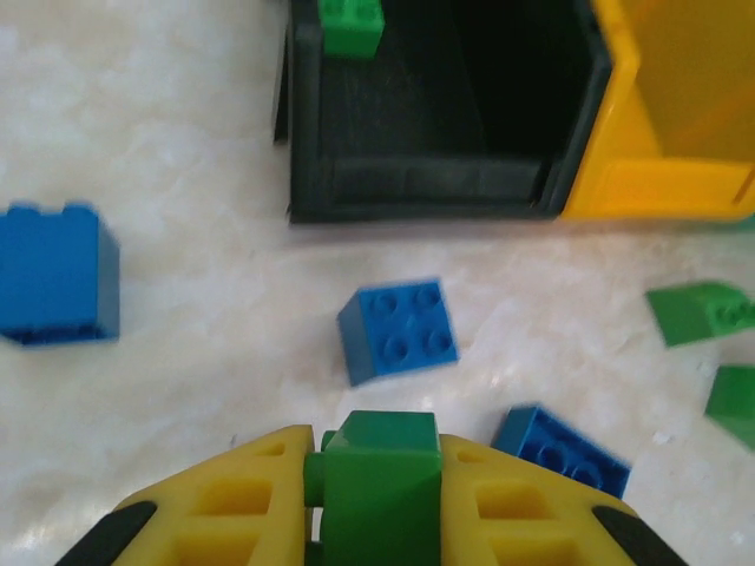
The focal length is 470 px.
> Reading the scene right to left like a line of text, which comes first, the green brick at <709, 309> or the studded blue brick at <394, 327>?
The green brick.
> Between the studded blue brick at <394, 327> and the green brick at <709, 309>, which would min() with key set to pixel x return, the studded blue brick at <394, 327> or the green brick at <709, 309>?
The studded blue brick.
